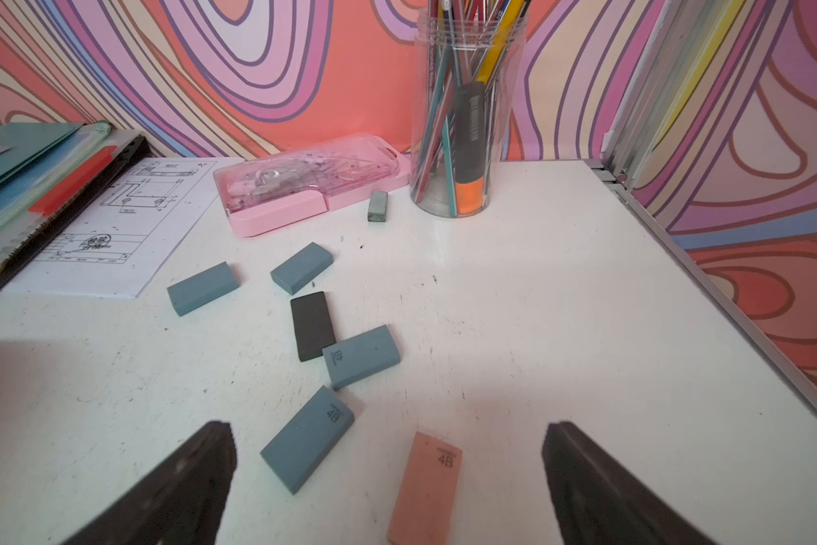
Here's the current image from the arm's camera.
Question: The pink case at [274, 190] within 40 cm of the fingers' ends?
Answer: Yes

